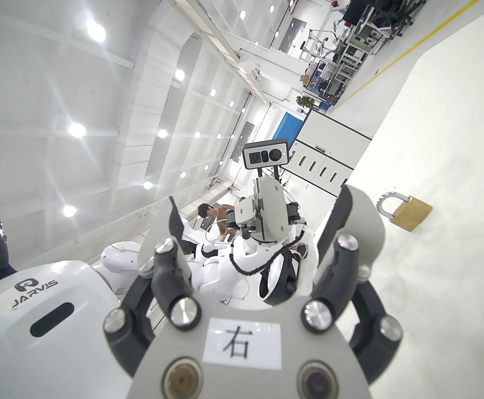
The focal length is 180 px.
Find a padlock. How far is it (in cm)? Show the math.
Pixel: (410, 214)
Edges: (395, 224), (409, 196)
Span in the image = sqrt((409 - 395)^2 + (224 - 196)^2) = 31 px
True span ≈ 4.2 cm
Distance from the camera = focal length * true span / span in the image = 180 * 4.2 / 31 = 24.4 cm
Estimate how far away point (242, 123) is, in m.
6.214
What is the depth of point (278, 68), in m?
4.821
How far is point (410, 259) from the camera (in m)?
0.227
